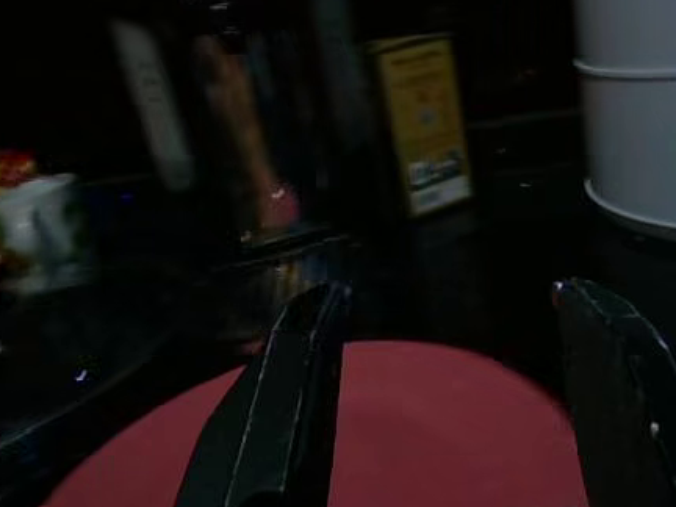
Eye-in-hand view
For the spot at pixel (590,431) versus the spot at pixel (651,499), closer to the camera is the spot at pixel (651,499).
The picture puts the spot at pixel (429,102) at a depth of 49.1 cm.
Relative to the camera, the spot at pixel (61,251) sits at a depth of 54.7 cm.
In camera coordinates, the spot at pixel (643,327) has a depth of 8.1 cm.
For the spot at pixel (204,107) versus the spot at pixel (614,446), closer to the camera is the spot at pixel (614,446).
